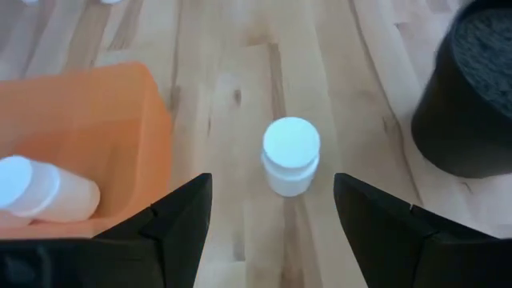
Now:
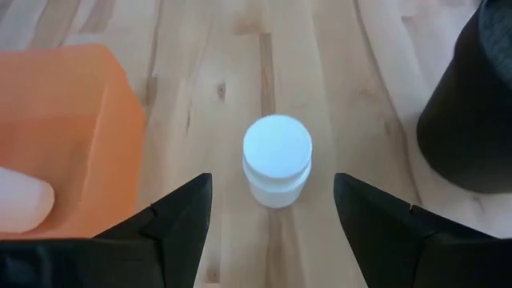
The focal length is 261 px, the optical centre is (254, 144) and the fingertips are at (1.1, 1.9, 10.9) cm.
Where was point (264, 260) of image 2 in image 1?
[282, 241]
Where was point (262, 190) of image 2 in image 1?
[280, 180]
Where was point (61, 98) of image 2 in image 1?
[100, 109]
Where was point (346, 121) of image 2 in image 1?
[348, 119]
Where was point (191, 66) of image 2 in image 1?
[209, 76]
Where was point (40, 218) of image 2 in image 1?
[91, 211]
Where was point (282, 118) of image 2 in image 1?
[294, 119]
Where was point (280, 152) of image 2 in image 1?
[294, 148]
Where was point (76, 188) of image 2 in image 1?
[117, 185]
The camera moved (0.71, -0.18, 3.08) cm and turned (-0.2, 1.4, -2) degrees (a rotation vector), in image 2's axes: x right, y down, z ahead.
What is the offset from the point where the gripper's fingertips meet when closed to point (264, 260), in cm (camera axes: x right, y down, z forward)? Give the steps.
Match in image 1: (282, 241)
Lens distortion: small
Without the rotation = (282, 241) rotated by (0.2, -1.4, 2) degrees = (272, 241)
Parallax in y = 241 - 260 = -19 px
Pixels from centre = 241 - 144 = 97 px
Depth = (focal length · move down - pixels from centre · move ahead) / parallax = (261 · (-0.18) - 97 · 3.08) / (-19) = (-46.98 - 298.76) / (-19) = -345.74 / (-19) = 18.2 cm
Right of the camera = (x - centre x) · depth / focal length = (264 - 254) · 18.2 / 261 = 0.7 cm
Down from the camera = (y - centre y) · depth / focal length = (260 - 144) · 18.2 / 261 = 8.1 cm
Offset = (right, down, depth) - fingertips = (0.7, 8.1, 18.2) - (1.1, 1.9, 10.9) = (-0.4, 6.2, 7.3) cm
Is that point where the fingertips would close? no
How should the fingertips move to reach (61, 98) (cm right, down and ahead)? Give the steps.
Match in image 1: (100, 109)
Lens distortion: small
Without the rotation = (100, 109) rotated by (0.2, -1.4, 2) degrees = (93, 102)
Parallax in x = 93 - 61 = 32 px
Pixels from centre = 93 - 254 = -161 px
Depth = (focal length · move right - pixels from centre · move ahead) / parallax = (261 · 0.71 - (-161) · 3.08) / 32 = (185.31 - (-495.88)) / 32 = 681.19 / 32 = 21.3 cm
Right of the camera ≈ -16.0 cm
Down from the camera ≈ -3.7 cm
Offset = (right, down, depth) - fingertips = (-16.0, -3.7, 21.3) - (1.1, 1.9, 10.9) = (-17.1, -5.6, 10.4) cm
Is that point where the fingertips would close? no
